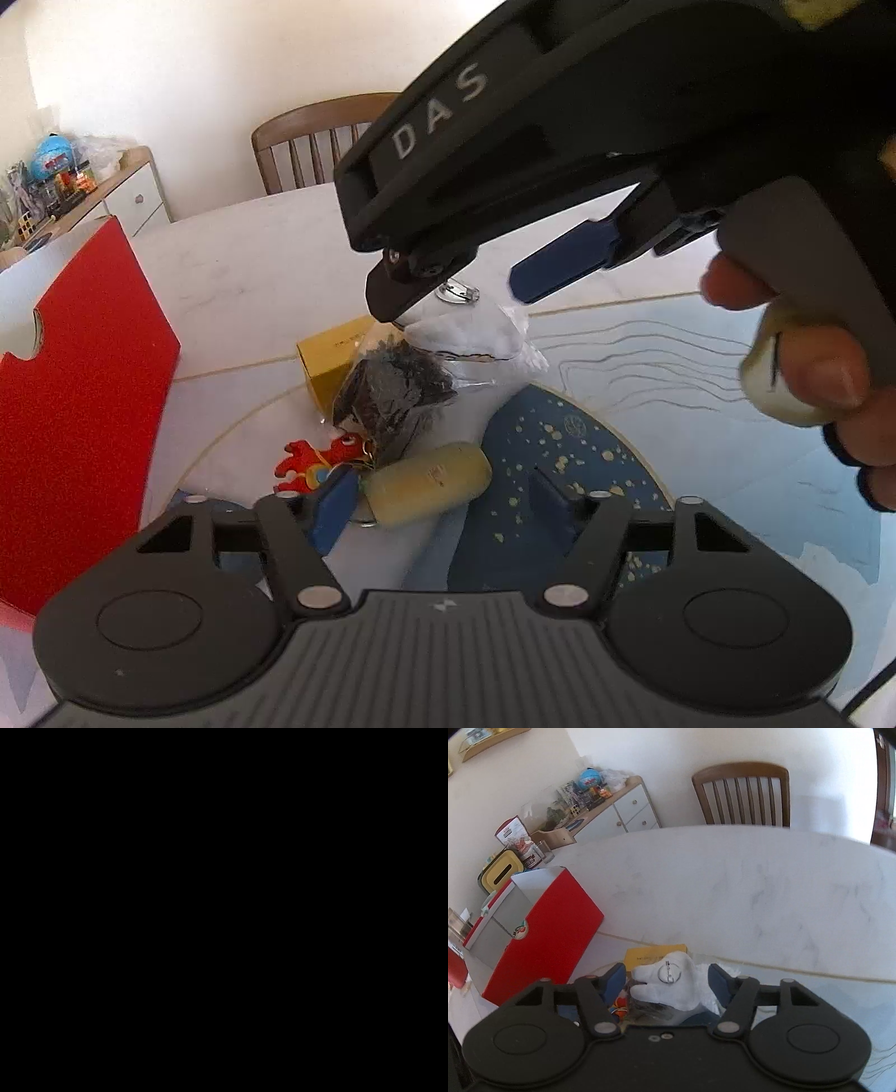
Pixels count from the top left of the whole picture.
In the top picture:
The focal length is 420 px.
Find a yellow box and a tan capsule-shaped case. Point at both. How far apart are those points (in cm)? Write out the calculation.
Yellow box: pixel (331, 364), depth ≈ 18.9 cm
Tan capsule-shaped case: pixel (432, 482), depth ≈ 16.1 cm
Offset in the image plane ≈ 6.7 cm
Depth offset = 18.9 - 16.1 = 2.8 cm
Straight-line distance = sqrt(offset in the image plane^2 + depth offset^2) = sqrt(6.7^2 + 2.8^2) = 7.3 cm
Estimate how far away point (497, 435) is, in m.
0.197
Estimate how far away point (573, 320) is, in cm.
25.4
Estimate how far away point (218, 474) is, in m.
0.186
